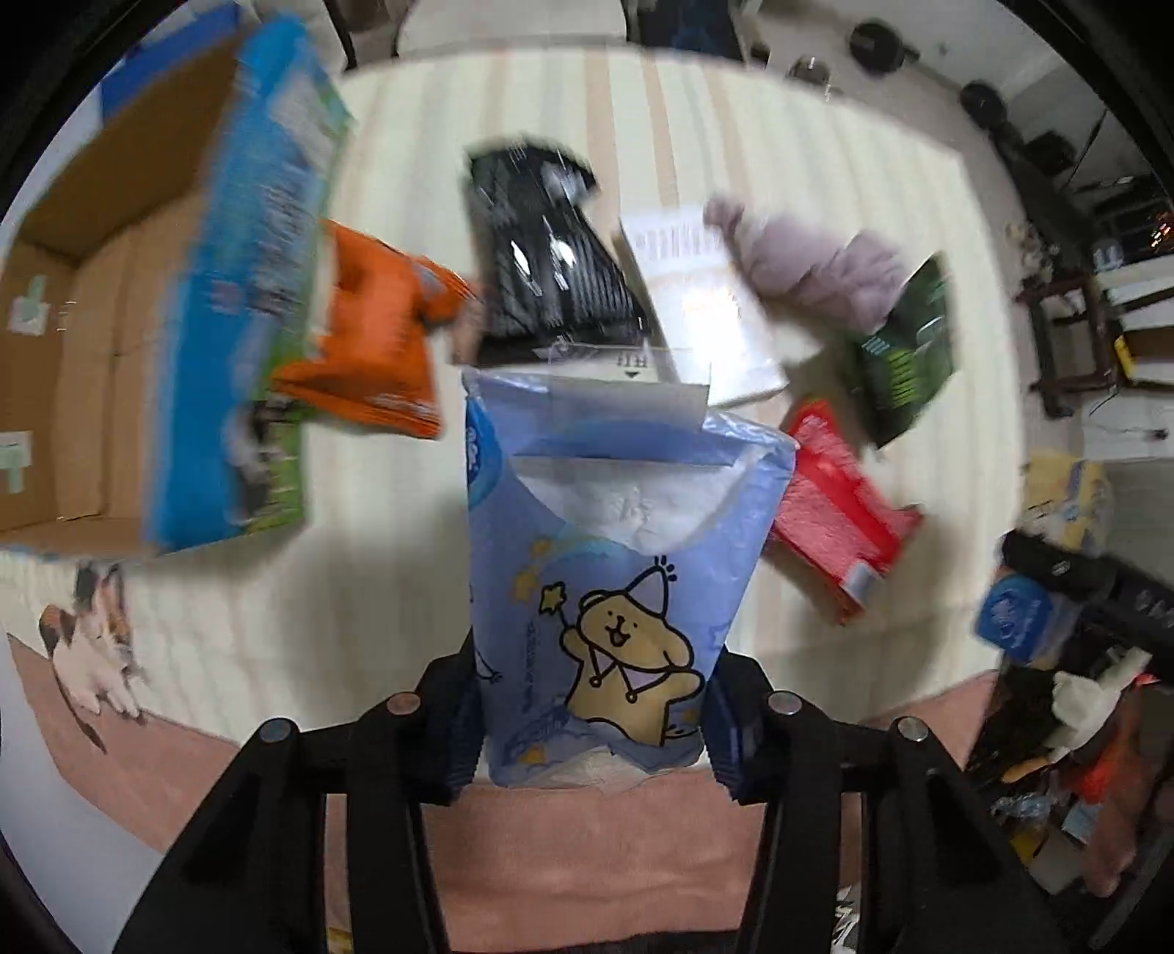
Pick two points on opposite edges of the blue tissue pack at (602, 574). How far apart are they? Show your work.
Physical size ≈ 5.2 cm
Edges: (470, 578), (753, 570)
Size in the image = √((753 − 470)² + (578 − 570)²) = 283 px
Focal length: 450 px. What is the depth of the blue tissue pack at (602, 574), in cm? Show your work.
Distance from the camera = focal length × physical size ÷ size in the image = 450 × 5.2 ÷ 283 = 8.3 cm
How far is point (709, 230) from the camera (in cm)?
23.0
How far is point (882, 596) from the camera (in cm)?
26.0
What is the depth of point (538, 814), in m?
0.250
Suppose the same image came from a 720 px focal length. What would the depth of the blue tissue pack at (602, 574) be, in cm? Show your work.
Distance from the camera = focal length × physical size ÷ size in the image = 720 × 5.2 ÷ 283 = 13.2 cm
